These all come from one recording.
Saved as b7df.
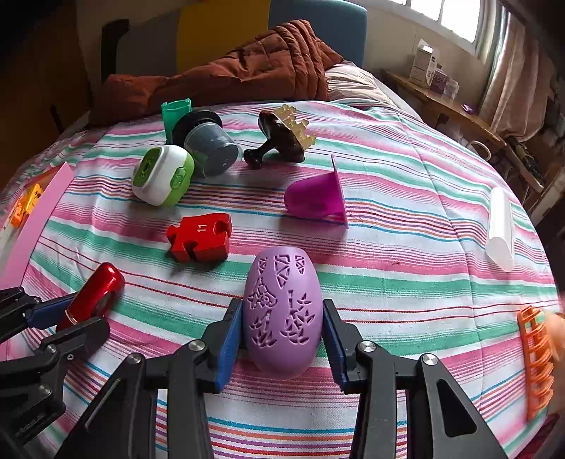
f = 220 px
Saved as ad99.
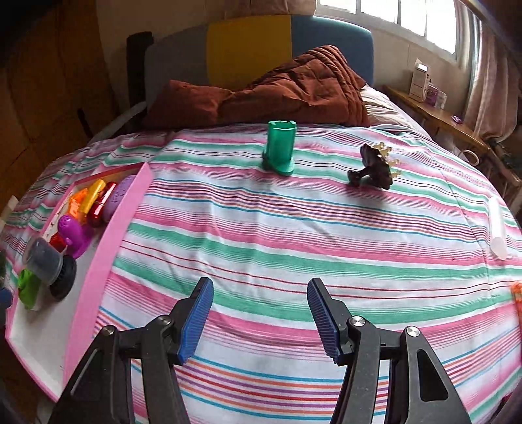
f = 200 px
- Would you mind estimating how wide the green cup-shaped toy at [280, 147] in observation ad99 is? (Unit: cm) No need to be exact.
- 4 cm
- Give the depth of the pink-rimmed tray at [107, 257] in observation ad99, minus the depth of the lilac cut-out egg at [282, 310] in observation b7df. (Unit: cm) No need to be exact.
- 6 cm
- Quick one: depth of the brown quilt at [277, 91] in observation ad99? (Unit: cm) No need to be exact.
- 32 cm
